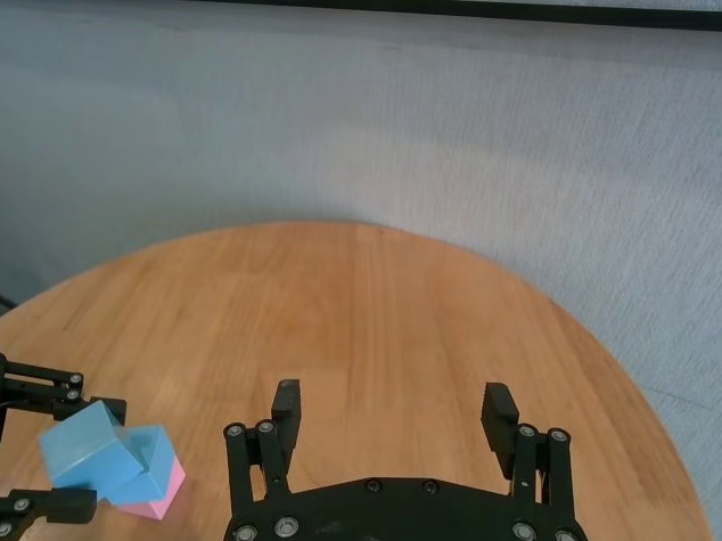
- How far does the camera sit from the pink block near (x=172, y=489)?
[1] 168 millimeters
[2] 277 millimeters
- 2
- What's the length of the vector from the held blue block near (x=82, y=455) to the spot at pixel (x=580, y=421)?
[1] 315 millimeters
[2] 455 millimeters
- 1
- I want to know how far the held blue block near (x=82, y=455) is from the camera.
[1] 114 millimeters
[2] 201 millimeters
[3] 354 millimeters
- 2
- Depth check: is the spot at pixel (x=79, y=287) in front of the spot at pixel (x=580, y=421) from the camera's point of view?
[1] No
[2] Yes
- 1
- What's the range from the camera to the spot at pixel (x=362, y=275)?
[1] 781 millimeters
[2] 1274 millimeters
[3] 293 millimeters
[4] 479 millimeters
- 4
- Estimate how far from the lens the spot at pixel (x=436, y=453) is.
[1] 309 millimeters
[2] 608 millimeters
[3] 433 millimeters
[4] 852 millimeters
- 1
- How far off is the spot at pixel (x=418, y=124) from whoever took this picture?
[1] 469 millimeters
[2] 266 millimeters
[3] 151 millimeters
- 1
- Depth estimate for the spot at pixel (x=602, y=339), please.
[1] 177 millimeters
[2] 490 millimeters
[3] 349 millimeters
[4] 249 millimeters
- 2
